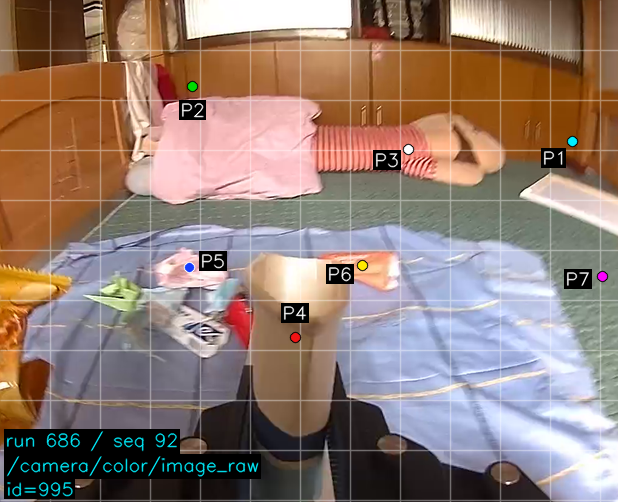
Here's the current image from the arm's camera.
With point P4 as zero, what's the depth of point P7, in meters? 0.536 meters, approximately.
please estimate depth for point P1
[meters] Estimated at 1.428 meters.
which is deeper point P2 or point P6 Point P2 is the more distant one.
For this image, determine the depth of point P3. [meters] That's 1.169 meters.
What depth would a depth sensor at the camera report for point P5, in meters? Roughly 0.559 meters from the viewpoint.
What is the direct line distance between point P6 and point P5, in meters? 0.273 meters or so.
